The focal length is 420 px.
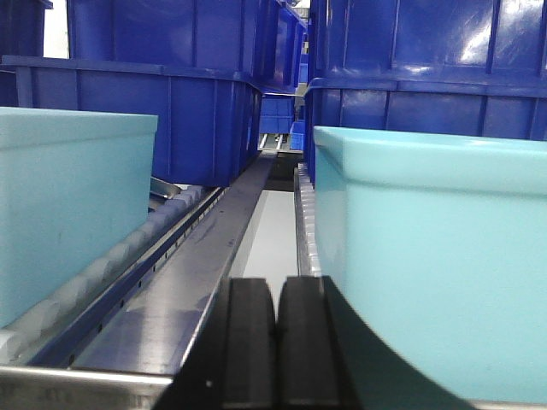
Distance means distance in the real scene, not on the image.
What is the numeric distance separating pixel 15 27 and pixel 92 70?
0.38 meters

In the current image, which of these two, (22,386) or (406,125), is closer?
(22,386)

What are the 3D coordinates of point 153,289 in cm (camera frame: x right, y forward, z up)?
(-8.3, 29.6, -6.9)

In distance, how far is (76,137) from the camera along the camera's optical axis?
291mm

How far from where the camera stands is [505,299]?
20.9 cm

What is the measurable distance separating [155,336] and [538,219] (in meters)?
0.20

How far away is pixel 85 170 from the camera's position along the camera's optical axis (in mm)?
310

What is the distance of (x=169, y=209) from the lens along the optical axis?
50.2 cm

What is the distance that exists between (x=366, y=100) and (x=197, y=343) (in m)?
0.55

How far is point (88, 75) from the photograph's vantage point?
0.60 meters

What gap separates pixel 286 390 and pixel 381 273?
0.14 m

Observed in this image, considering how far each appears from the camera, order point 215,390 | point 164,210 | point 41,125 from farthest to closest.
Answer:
point 164,210
point 41,125
point 215,390

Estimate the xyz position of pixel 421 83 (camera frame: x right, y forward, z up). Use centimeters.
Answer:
(19.9, 57.0, 14.4)

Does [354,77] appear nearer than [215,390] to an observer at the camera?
No

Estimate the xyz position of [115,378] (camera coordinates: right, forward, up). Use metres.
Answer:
(-0.073, 0.199, -0.088)

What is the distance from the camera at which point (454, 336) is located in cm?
21.6

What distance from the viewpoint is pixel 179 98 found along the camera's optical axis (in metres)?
0.60

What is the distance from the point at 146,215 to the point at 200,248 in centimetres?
10.7

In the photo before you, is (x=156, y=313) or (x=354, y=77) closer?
(x=156, y=313)

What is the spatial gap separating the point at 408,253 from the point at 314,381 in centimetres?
13.9

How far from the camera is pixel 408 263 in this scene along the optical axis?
20.3 cm

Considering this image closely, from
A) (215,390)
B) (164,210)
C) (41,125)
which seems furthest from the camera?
(164,210)

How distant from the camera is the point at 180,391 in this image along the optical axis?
69 millimetres
